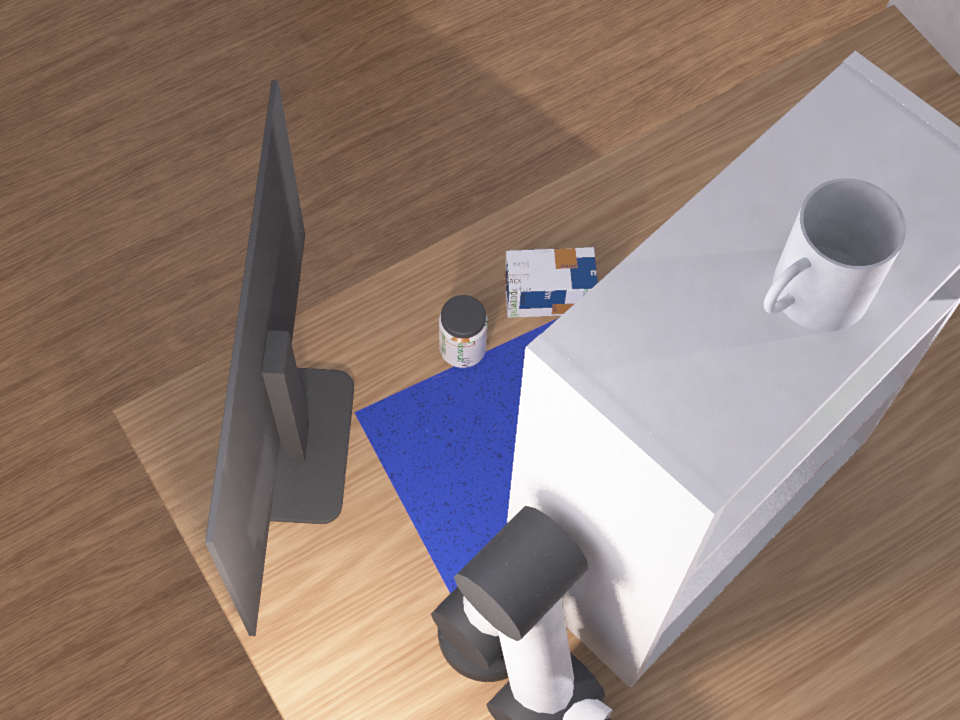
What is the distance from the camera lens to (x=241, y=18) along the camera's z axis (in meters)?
3.408

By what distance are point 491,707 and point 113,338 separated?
1.626 meters

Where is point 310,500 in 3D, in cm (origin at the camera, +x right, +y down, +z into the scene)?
(-22.1, 18.3, 187.3)

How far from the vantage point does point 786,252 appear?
126.2 centimetres

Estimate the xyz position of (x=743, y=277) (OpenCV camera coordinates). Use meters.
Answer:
(0.242, -0.076, 1.319)

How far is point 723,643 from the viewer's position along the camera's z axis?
1.811 metres

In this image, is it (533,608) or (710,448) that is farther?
(533,608)

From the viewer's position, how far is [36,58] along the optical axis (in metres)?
3.345

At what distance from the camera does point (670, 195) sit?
2101mm

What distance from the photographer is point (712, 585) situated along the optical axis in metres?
1.825

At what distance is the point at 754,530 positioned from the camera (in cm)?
164.3

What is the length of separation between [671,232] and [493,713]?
2.183 feet

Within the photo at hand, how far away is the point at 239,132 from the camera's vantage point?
3265mm

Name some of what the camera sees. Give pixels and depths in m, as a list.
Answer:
- jar [463,331]: 1.883 m
- mug [845,237]: 1.307 m

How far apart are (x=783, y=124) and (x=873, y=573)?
28.15 inches

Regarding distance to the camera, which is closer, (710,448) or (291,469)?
(710,448)

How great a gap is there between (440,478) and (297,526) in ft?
0.647

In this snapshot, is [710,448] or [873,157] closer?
[710,448]
